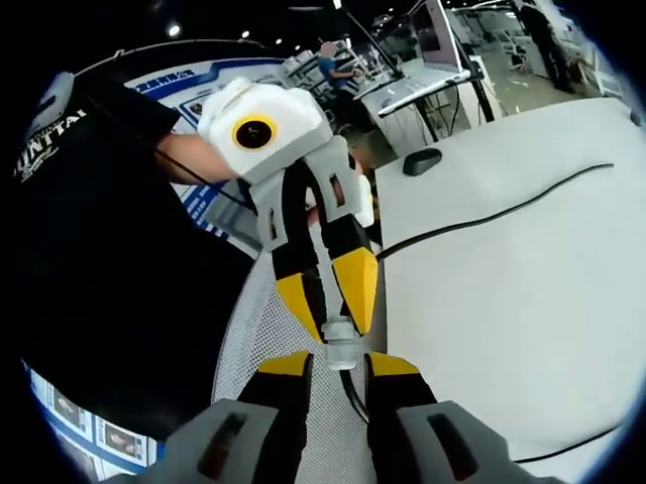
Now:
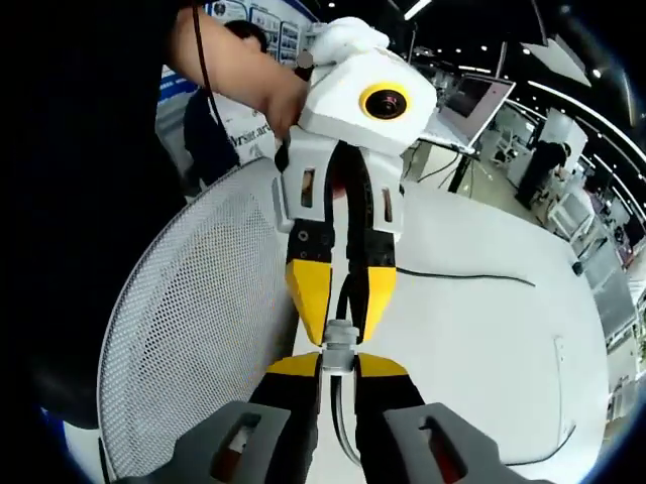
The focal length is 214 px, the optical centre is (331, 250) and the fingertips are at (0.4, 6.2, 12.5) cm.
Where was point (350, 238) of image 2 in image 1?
[323, 238]
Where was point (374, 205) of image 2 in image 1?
[325, 198]
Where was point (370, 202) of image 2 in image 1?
[322, 198]
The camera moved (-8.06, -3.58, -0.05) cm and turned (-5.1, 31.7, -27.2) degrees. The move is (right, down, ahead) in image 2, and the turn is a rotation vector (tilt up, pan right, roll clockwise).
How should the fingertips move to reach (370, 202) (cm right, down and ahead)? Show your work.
In image 1: (322, 198)
Lens distortion: small
Without the rotation = (322, 198) rotated by (5.1, -31.7, 27.2) degrees = (228, 138)
Disparity in x = 228 − 370 = -142 px
Pixels from centre = 228 − 331 = -103 px
Depth = (focal length × move right − pixels from centre × move ahead) ÷ disparity = (214 × (-8.06) − (-103) × (-0.05)) ÷ (-142) = (-1724.84 − 5.15) ÷ (-142) = -1729.99 ÷ (-142) = 12.2 cm
Right of the camera = (x − centre x) × depth ÷ focal length = (370 − 331) × 12.2 ÷ 214 = 2.2 cm
Down from the camera = (y − centre y) × depth ÷ focal length = (202 − 250) × 12.2 ÷ 214 = -2.7 cm
From the fingertips = (right, down, depth) − fingertips = (2.2, -2.7, 12.2) − (0.4, 6.2, 12.5) = (1.8, -8.9, -0.3) cm
Would closing now pinch that exact spot? no
